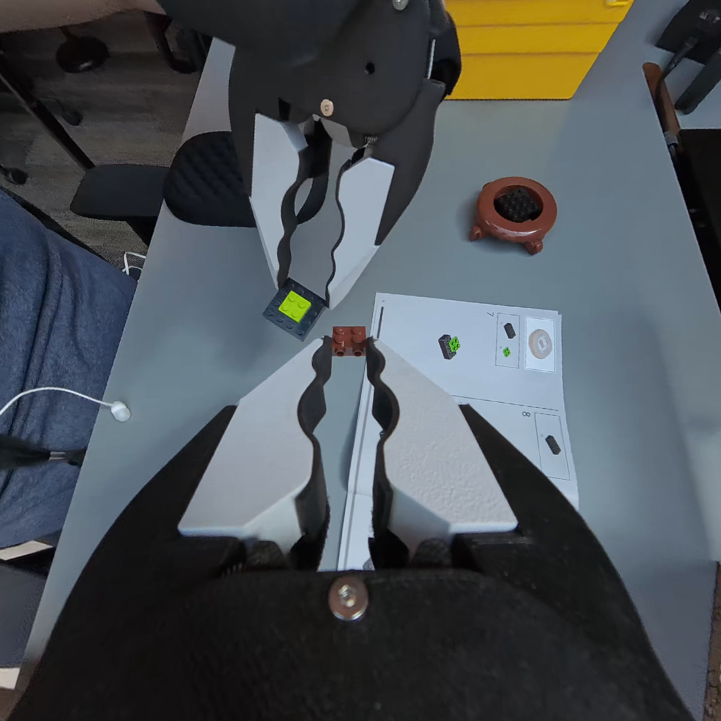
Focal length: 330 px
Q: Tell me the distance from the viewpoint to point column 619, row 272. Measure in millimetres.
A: 335
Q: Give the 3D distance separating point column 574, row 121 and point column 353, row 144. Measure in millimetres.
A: 408
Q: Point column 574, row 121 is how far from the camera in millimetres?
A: 407
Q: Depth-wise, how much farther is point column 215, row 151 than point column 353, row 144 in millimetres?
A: 233
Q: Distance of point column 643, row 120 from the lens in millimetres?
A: 403
